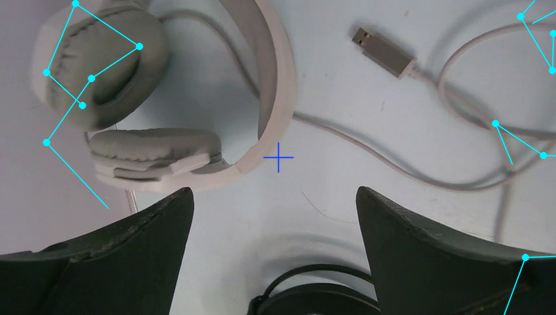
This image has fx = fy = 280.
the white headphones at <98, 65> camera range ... 21.7 centimetres
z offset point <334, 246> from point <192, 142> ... 7.2 centimetres
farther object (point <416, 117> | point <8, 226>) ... point <8, 226>
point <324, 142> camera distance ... 24.9 centimetres
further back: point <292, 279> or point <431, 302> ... point <292, 279>
